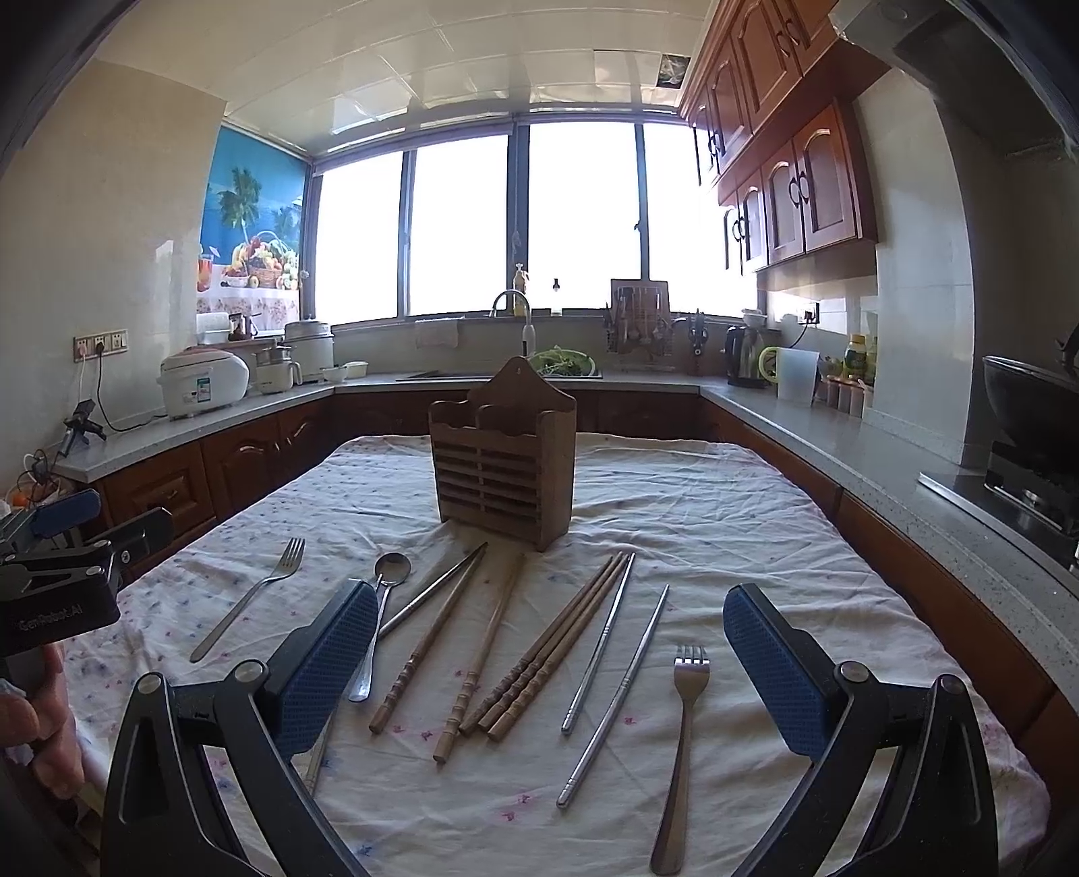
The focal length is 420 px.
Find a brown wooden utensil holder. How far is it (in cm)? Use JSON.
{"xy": [504, 466], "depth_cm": 40.4}
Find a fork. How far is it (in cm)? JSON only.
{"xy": [250, 598], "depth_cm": 29.0}
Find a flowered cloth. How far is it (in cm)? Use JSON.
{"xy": [709, 513], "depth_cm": 47.9}
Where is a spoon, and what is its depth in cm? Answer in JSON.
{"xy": [392, 568], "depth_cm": 35.6}
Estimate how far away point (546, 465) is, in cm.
39.2
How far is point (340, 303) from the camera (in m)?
2.16
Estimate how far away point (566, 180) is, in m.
1.86
